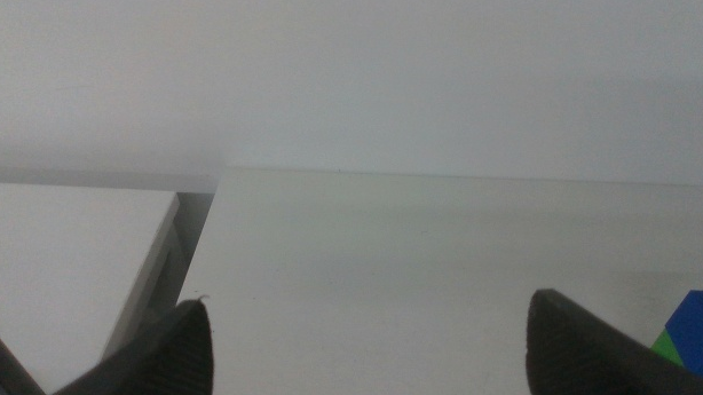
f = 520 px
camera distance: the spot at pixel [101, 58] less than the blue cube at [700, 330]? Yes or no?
no
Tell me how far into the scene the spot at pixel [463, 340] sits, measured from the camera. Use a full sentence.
The spot at pixel [463, 340] has a depth from the camera of 56.0 centimeters.
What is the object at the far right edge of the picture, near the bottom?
It is a block-like object with blue and green faces, only partly in view.
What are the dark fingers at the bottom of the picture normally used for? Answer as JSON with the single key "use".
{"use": "gripping and holding objects"}
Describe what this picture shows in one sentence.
Two dark gripper fingers reach over a mostly bare, pale flat surface against a plain wall, with another pale surface on the left and a colourful object partly visible on the right.
